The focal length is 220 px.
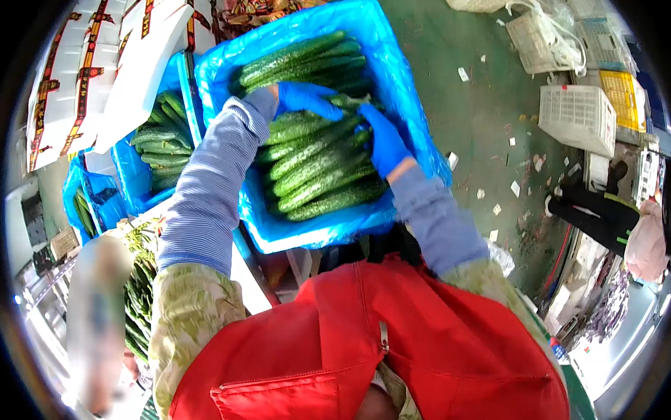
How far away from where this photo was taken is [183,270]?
168 mm

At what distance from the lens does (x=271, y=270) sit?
87.0 cm

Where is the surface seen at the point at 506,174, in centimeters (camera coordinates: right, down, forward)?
(118.9, -24.6, 118.0)

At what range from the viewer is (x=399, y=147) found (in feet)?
1.070

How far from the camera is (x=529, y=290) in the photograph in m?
1.459

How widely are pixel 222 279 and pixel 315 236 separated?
0.814ft

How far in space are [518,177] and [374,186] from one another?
4.740 ft

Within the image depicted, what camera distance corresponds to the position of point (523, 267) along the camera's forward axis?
1.384 metres

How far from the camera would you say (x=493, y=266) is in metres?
0.219

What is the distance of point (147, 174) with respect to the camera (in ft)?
1.884

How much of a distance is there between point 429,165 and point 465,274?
213 mm

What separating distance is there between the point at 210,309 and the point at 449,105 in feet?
4.552

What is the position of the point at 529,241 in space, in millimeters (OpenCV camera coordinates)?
(1654, 273, 1329)

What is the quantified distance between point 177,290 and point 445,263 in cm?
31.5

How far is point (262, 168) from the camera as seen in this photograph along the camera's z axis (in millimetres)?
474

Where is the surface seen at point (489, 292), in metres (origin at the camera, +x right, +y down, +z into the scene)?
(0.172, 0.093, 0.189)

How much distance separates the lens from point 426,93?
3.462 ft
